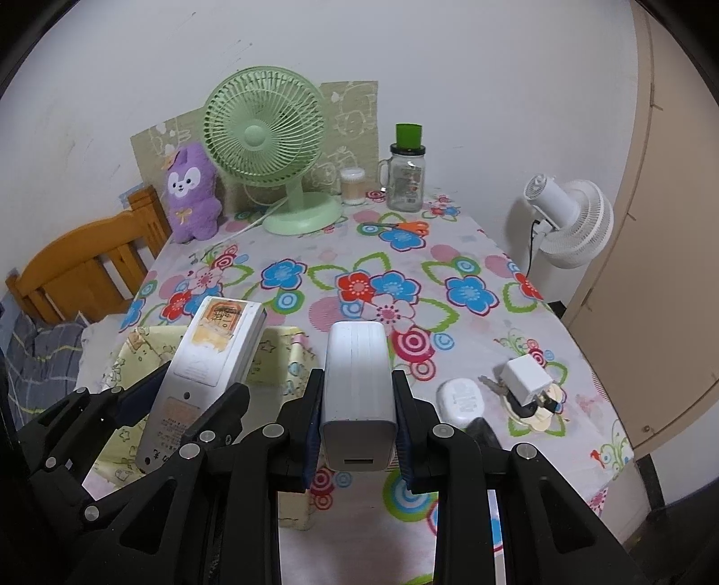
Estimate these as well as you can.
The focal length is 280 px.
> Is the surface at (328, 499) farther from the camera than the surface at (233, 156), or is it the other way around?
1) the surface at (233, 156)
2) the surface at (328, 499)
1) the surface at (233, 156)
> Pick the nearer of the surface at (404, 541) and the surface at (245, 344).
1) the surface at (404, 541)
2) the surface at (245, 344)
2) the surface at (245, 344)
> Quick one: depth of the surface at (287, 171)?
1) 273 millimetres
2) 405 millimetres
2) 405 millimetres
